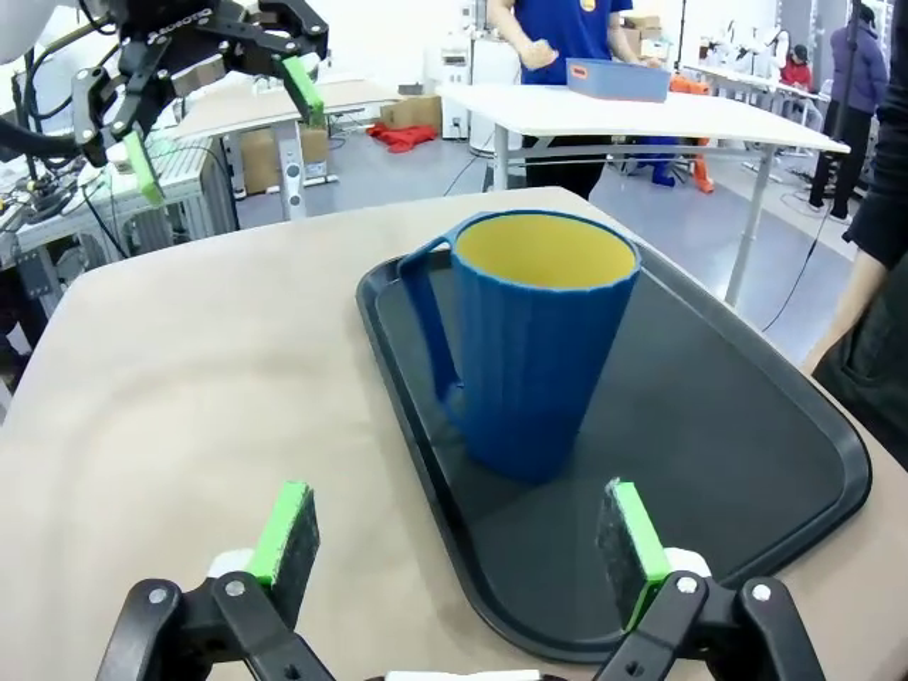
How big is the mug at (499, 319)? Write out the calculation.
Physical span ≈ 12.2 cm
Opposite edges: (458, 429), (541, 210)
Span in the image = sqrt((541 - 458)^2 + (429 - 210)^2) = 234 px
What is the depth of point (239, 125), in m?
1.138
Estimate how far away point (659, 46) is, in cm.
324.2
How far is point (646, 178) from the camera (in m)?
3.339
